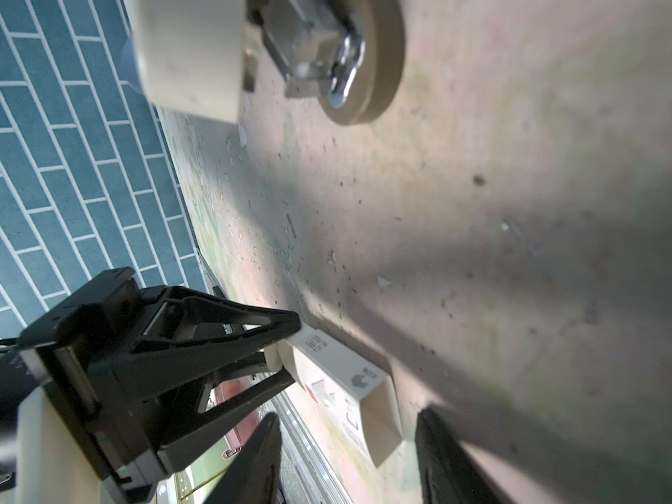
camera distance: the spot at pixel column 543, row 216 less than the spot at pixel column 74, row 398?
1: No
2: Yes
2
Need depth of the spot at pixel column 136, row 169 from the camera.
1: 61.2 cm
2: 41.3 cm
1
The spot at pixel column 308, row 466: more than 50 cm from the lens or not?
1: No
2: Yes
1
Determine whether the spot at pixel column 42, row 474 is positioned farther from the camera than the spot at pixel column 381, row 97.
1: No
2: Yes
2
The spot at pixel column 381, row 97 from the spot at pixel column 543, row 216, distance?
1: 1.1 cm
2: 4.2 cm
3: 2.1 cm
2
